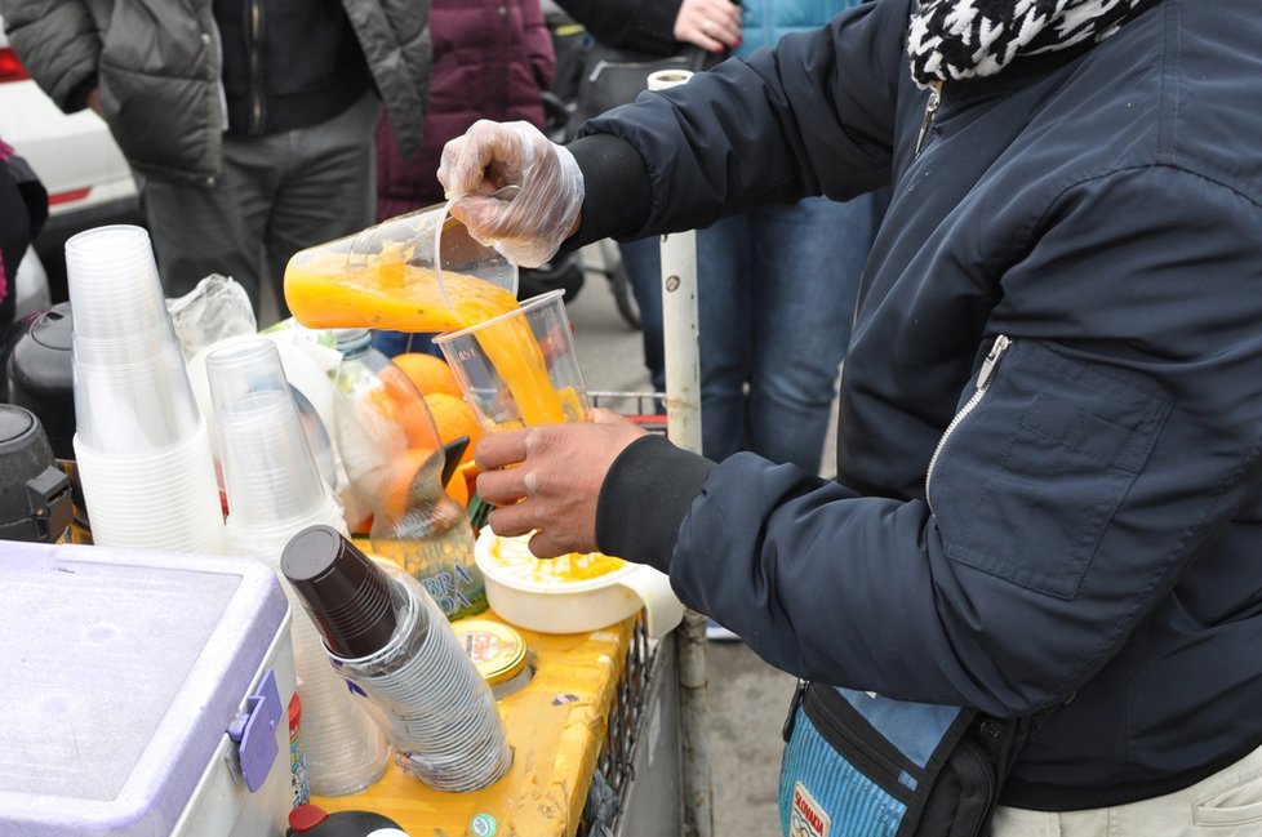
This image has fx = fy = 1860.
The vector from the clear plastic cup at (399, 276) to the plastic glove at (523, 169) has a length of 4 inches.
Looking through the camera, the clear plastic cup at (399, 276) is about 47 inches away.
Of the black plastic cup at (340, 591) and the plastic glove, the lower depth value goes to the black plastic cup.
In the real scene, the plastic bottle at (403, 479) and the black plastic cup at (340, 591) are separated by 12 inches, point to point.
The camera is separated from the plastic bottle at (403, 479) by 50 inches.
